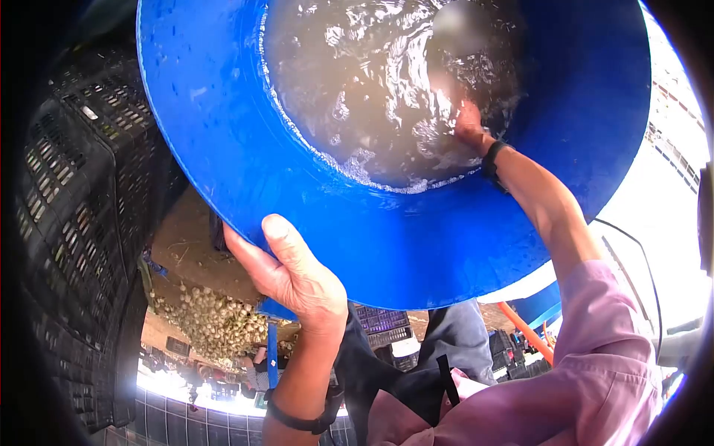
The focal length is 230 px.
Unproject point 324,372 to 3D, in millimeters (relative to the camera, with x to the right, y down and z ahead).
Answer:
(-44, 162, 200)

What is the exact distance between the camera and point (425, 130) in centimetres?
40.0

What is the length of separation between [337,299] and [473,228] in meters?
0.336

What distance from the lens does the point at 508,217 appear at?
40.8 centimetres

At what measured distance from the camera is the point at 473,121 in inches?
15.56

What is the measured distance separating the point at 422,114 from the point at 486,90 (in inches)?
6.82

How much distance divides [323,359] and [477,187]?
1.515 feet

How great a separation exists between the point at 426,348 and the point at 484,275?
219 mm

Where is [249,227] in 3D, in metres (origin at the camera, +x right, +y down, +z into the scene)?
(-0.096, 0.008, 0.170)

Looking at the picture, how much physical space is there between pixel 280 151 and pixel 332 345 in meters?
0.264

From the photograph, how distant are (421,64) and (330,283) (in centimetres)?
37.6

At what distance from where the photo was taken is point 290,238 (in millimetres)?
157

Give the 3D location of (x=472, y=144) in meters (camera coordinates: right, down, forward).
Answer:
(0.204, -0.143, 0.389)

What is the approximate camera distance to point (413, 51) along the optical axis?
0.309 m

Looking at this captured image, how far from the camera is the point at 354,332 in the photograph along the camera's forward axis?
0.630 m

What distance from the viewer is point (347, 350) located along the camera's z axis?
21.47 inches

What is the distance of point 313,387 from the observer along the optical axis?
19.4cm

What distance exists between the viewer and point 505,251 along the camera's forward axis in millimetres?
358
